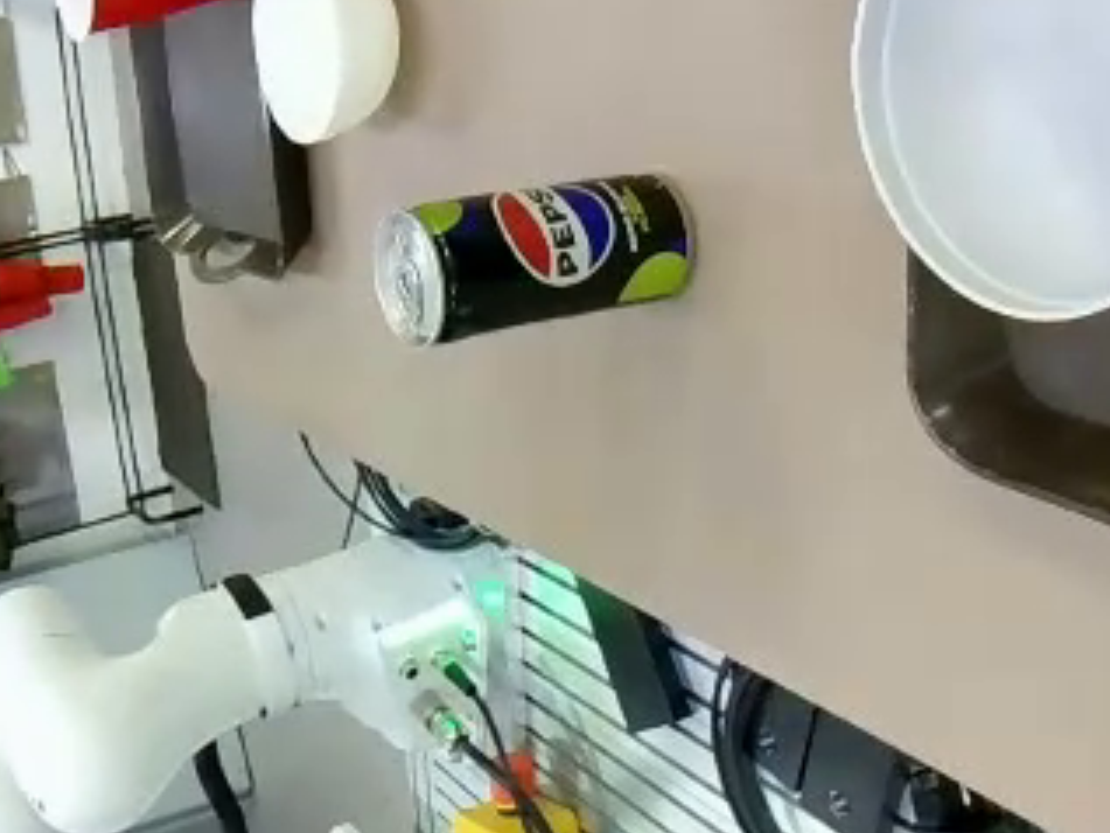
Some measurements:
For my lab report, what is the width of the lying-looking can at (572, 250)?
0.048 meters
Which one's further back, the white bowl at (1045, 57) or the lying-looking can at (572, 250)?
the lying-looking can
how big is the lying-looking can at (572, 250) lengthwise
0.124 meters
